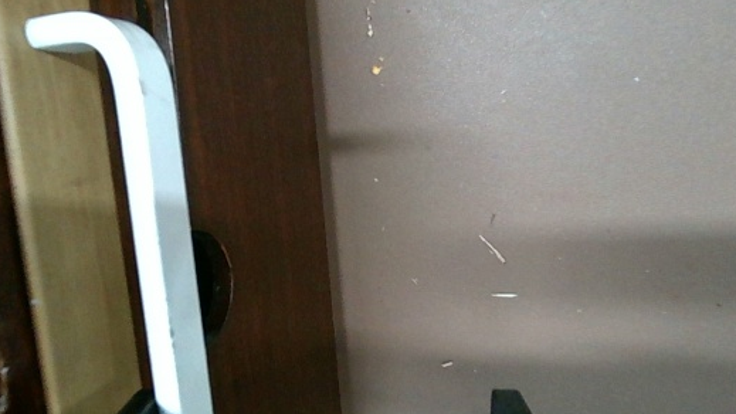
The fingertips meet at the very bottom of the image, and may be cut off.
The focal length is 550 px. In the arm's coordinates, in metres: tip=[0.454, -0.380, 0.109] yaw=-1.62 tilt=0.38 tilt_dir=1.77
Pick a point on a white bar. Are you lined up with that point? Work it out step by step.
White bar: pixel (162, 274)
Going straight down, the gripper lands at: (427, 282)
Offset right in the image ≈ -0.025 m
Offset up in the image ≈ 0.050 m
Image right, in the arm's axes = (cos(yaw), sin(yaw)) = (cos(-1.62), sin(-1.62)) = (-0.049, -0.999)
Image up, in the arm's axes = (-sin(yaw), cos(yaw)) = (0.999, -0.049)
Move = offset right · image right + offset up · image up = -0.025 · (-0.049, -0.999) + 0.050 · (0.999, -0.049) = (0.051, 0.023) m
New position = tip + move = (0.454, -0.380) + (0.051, 0.023) = (0.505, -0.357) m
Length of the move = √(0.051² + 0.023²) = 0.056 m
Lined up (within 0.02 m)? 0.056 ≥ 0.02, so no
